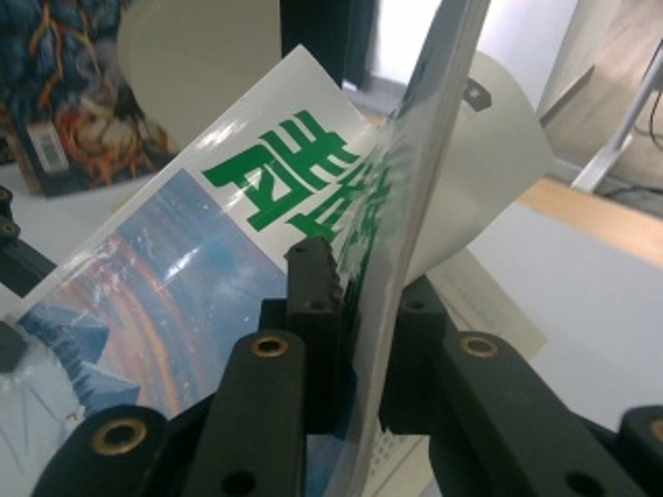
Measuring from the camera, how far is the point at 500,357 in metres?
0.071

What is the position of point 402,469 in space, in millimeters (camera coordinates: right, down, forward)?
(36, 112, 231)

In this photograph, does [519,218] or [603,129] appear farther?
[603,129]

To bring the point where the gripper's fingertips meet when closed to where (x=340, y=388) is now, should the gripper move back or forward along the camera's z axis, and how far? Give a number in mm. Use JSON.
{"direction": "back", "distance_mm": 32}

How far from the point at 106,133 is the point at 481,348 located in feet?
1.320

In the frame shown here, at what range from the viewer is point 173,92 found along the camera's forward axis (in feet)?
0.927

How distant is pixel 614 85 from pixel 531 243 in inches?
90.43

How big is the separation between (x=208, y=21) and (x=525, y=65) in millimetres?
1620

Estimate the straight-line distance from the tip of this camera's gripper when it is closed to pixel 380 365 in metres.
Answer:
0.043

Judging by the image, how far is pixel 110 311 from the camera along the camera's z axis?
17.9 cm

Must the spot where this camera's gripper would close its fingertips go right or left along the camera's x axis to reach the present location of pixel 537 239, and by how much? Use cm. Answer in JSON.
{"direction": "right", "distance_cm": 16.6}

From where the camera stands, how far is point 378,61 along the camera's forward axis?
193.5 centimetres

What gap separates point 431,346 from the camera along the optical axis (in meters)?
0.077

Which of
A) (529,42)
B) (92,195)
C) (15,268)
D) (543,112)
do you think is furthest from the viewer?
(543,112)

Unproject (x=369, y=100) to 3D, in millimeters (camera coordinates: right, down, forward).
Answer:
(166, -651, 1989)

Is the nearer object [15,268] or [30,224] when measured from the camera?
[15,268]

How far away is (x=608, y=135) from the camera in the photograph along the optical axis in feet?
6.035

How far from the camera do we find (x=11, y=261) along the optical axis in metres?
0.201

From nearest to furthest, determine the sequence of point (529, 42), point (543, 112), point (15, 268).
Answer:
point (15, 268) → point (529, 42) → point (543, 112)

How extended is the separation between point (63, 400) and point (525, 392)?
0.174 m

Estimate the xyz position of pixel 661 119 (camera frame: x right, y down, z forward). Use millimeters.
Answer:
(1417, -557, 2005)

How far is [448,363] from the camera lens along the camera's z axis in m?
0.070

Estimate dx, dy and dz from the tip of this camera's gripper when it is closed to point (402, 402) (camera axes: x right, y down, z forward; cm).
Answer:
(1.0, 2.0, -3.4)

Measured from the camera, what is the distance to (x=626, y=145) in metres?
1.815

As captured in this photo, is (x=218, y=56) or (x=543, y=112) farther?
(x=543, y=112)

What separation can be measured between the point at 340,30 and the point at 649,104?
144.6 centimetres

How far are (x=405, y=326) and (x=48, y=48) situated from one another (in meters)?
0.387
